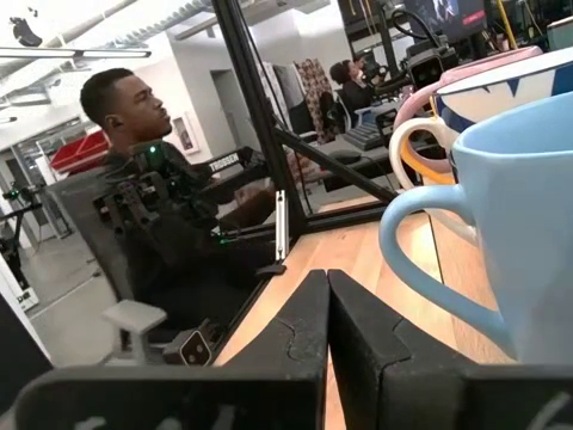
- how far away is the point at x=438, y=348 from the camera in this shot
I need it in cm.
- ~6 centimeters
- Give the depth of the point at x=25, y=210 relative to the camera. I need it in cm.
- ~493 centimeters
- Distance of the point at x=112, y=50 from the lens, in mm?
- ~5251 millimeters
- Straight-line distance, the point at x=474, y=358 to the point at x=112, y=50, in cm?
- ~597 centimeters
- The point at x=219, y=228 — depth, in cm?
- ~95 centimeters
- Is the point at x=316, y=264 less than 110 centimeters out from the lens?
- yes
